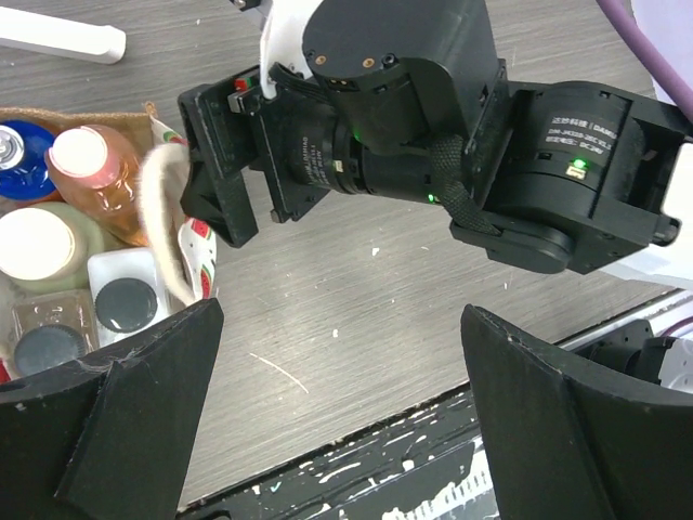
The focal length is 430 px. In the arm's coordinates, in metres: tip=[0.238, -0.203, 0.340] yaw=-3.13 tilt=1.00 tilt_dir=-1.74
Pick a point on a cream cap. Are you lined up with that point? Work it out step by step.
Cream cap: at (39, 245)
Spot straight below the gripper: (262, 302)
Error right in the picture ≈ -0.159 m
Error up in the picture ≈ 0.038 m
Picture right, in the arm's axes = (cos(yaw), sin(yaw)) = (cos(-3.13), sin(-3.13)) = (-1.000, -0.012)
Picture up, in the arm's axes = (-sin(yaw), cos(yaw)) = (0.012, -1.000)
Move = error right × picture right + error up × picture up = -0.159 × (-1.000, -0.012) + 0.038 × (0.012, -1.000) = (0.159, -0.036) m
New position = tip + move = (0.238, -0.203) + (0.159, -0.036) = (0.397, -0.239) m
Distance to move = √(0.159² + (-0.036)²) = 0.163 m
Lined up (within 0.02 m)? 0.163 ≥ 0.02, so no
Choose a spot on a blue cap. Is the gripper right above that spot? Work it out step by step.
Blue cap: at (22, 152)
Spot straight below the gripper: (262, 302)
Error right in the picture ≈ -0.171 m
Error up in the picture ≈ 0.098 m
Picture right, in the arm's axes = (cos(yaw), sin(yaw)) = (cos(-3.13), sin(-3.13)) = (-1.000, -0.012)
Picture up, in the arm's axes = (-sin(yaw), cos(yaw)) = (0.012, -1.000)
Move = error right × picture right + error up × picture up = -0.171 × (-1.000, -0.012) + 0.098 × (0.012, -1.000) = (0.172, -0.096) m
New position = tip + move = (0.238, -0.203) + (0.172, -0.096) = (0.410, -0.299) m
Distance to move = √(0.172² + (-0.096)²) = 0.197 m
Lined up (within 0.02 m)? 0.197 ≥ 0.02, so no
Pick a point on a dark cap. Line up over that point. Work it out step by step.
Dark cap: at (49, 346)
Spot straight below the gripper: (262, 302)
Error right in the picture ≈ -0.142 m
Error up in the picture ≈ -0.025 m
Picture right, in the arm's axes = (cos(yaw), sin(yaw)) = (cos(-3.13), sin(-3.13)) = (-1.000, -0.012)
Picture up, in the arm's axes = (-sin(yaw), cos(yaw)) = (0.012, -1.000)
Move = error right × picture right + error up × picture up = -0.142 × (-1.000, -0.012) + (-0.025) × (0.012, -1.000) = (0.142, 0.027) m
New position = tip + move = (0.238, -0.203) + (0.142, 0.027) = (0.380, -0.176) m
Distance to move = √(0.142² + 0.027²) = 0.145 m
Lined up to begin with (within 0.02 m)? 0.145 ≥ 0.02, so no
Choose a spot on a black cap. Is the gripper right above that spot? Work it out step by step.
Black cap: at (125, 302)
Spot straight below the gripper: (262, 302)
Error right in the picture ≈ -0.102 m
Error up in the picture ≈ 0.000 m
Picture right, in the arm's axes = (cos(yaw), sin(yaw)) = (cos(-3.13), sin(-3.13)) = (-1.000, -0.012)
Picture up, in the arm's axes = (-sin(yaw), cos(yaw)) = (0.012, -1.000)
Move = error right × picture right + error up × picture up = -0.102 × (-1.000, -0.012) + 0.000 × (0.012, -1.000) = (0.102, 0.001) m
New position = tip + move = (0.238, -0.203) + (0.102, 0.001) = (0.340, -0.202) m
Distance to move = √(0.102² + 0.001²) = 0.102 m
Lined up (within 0.02 m)? 0.102 ≥ 0.02, so no
